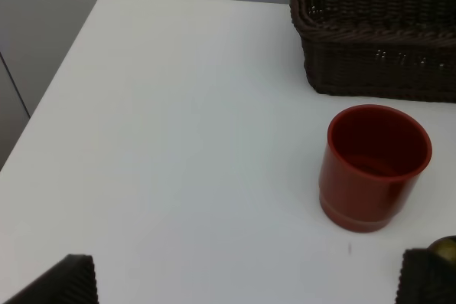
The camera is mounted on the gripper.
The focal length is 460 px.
**Question:** Quick check: fingertips to the cup, along the approach axis, how far, in mm? Roughly is fine.
**Answer:** Along the tool axis, the cup sits beyond the tool tip by 287 mm.

**Question:** how much left or right till im lined up with the cup
Measure in mm. Roughly is fine.
**Answer:** Lining my fingers up with the cup takes a sideways move of 130 mm to the right.

